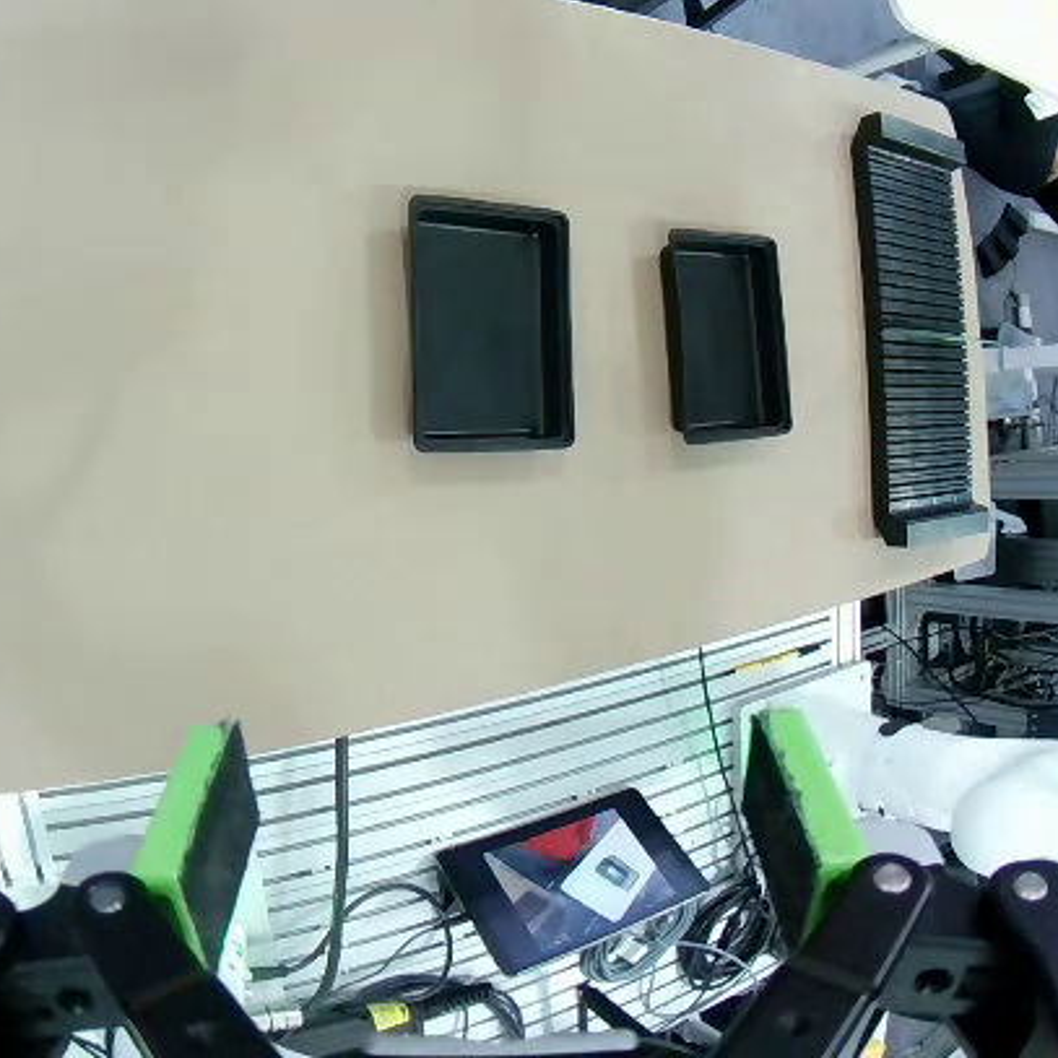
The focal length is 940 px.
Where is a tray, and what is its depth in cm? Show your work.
Pixel: (484, 263)
Edges: (412, 324), (568, 320)
Span in pixels = √((568 − 412)² + (324 − 320)²) = 156 px
True span ≈ 12.6 cm
Distance from the camera = focal length × true span / span in pixels = 940 × 12.6 / 156 = 75.9 cm
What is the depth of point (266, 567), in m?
0.638
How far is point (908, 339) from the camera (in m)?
0.979
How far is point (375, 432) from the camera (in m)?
0.682
